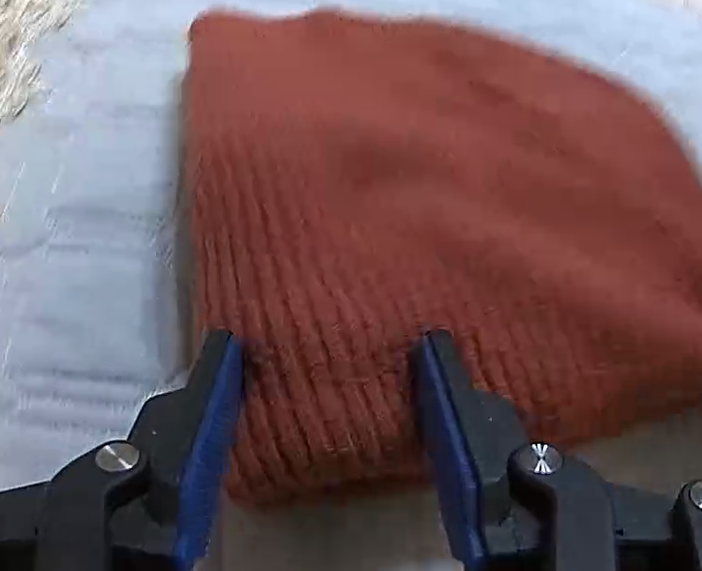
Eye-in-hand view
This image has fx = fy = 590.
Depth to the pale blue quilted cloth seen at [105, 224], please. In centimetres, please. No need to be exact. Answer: 18
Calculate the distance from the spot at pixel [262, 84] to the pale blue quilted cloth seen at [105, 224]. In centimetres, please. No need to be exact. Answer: 7
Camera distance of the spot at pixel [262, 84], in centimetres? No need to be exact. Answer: 18
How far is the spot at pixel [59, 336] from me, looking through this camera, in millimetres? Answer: 149
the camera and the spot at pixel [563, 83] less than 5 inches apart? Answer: No.
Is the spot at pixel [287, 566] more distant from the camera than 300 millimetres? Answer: No.
